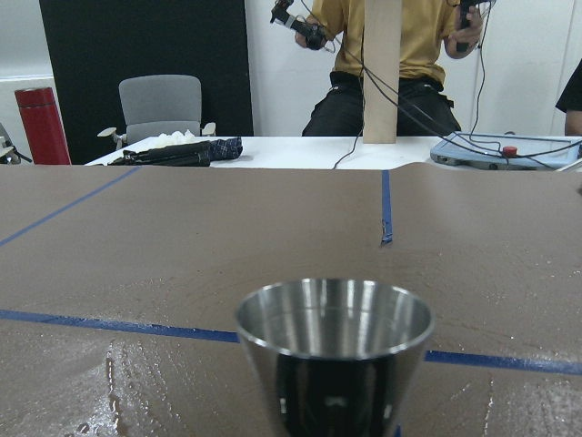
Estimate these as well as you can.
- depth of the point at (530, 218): 0.452 metres.
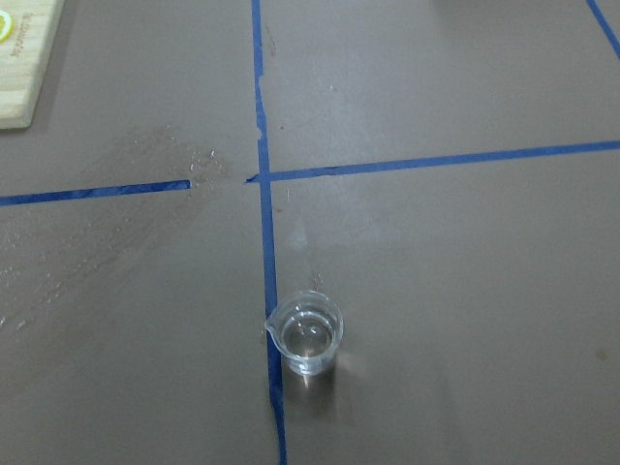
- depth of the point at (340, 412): 0.335 metres.
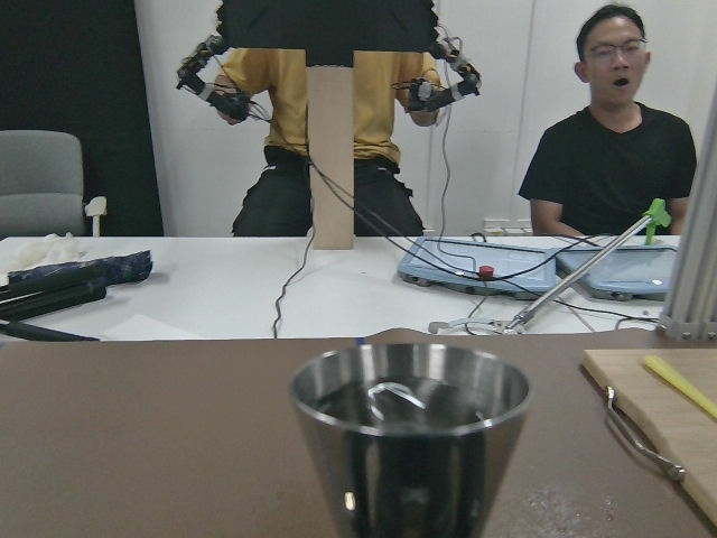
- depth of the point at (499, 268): 1.018 metres.
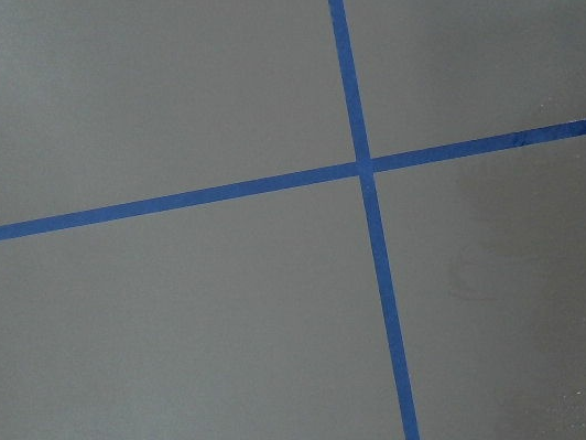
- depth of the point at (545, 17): 0.346 metres.
